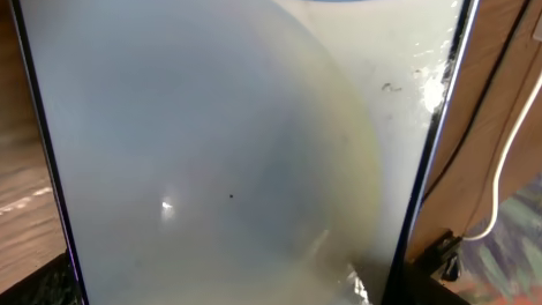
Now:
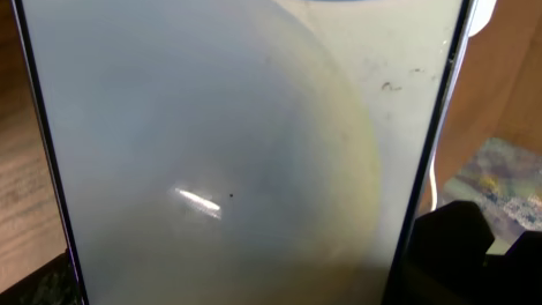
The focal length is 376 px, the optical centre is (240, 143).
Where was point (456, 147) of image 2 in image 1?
[521, 163]
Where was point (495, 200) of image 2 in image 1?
out of view
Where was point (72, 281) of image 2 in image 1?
on the gripper
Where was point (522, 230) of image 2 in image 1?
out of view
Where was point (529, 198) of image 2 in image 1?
out of view
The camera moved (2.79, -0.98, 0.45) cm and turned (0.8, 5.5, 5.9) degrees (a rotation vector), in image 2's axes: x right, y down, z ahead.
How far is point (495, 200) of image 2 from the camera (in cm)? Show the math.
Match in image 1: out of view, so can't triangulate
Depth by eye: about 74.0 cm
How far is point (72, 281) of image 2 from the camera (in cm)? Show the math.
Match in image 1: it moves with the camera, so can't triangulate
Depth by eye: about 8.0 cm
